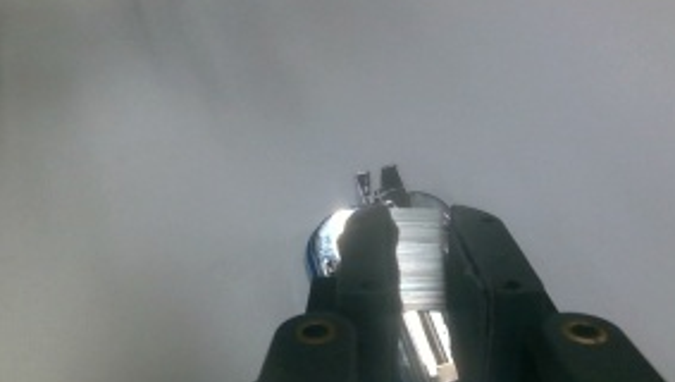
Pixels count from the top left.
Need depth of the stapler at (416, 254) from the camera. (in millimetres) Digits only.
91
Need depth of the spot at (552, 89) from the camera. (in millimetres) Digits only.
240
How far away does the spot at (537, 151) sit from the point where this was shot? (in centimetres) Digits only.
22
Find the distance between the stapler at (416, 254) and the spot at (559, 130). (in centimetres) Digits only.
16
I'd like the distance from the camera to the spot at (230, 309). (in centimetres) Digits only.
19
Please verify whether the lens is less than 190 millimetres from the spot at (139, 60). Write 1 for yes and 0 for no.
0
